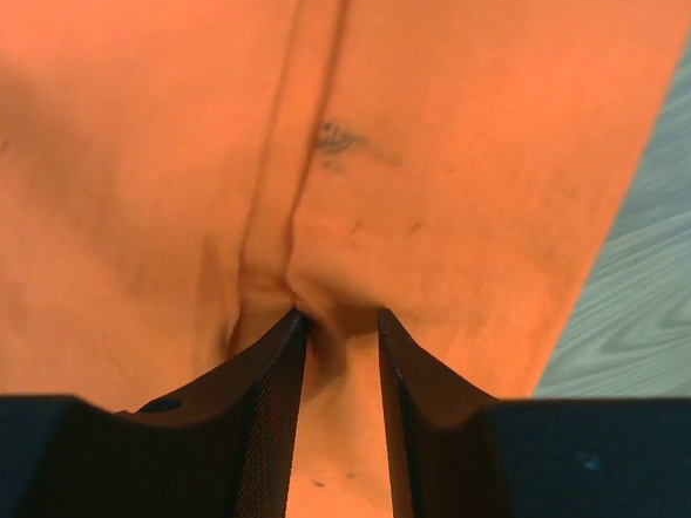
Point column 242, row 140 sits 12.9 centimetres from the camera.
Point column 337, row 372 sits 15.9 centimetres from the camera.
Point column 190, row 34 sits 11.4 centimetres from the camera.
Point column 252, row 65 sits 12.2 centimetres from the camera.
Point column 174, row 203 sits 13.1 centimetres from the camera.
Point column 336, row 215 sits 14.0 centimetres from the camera.
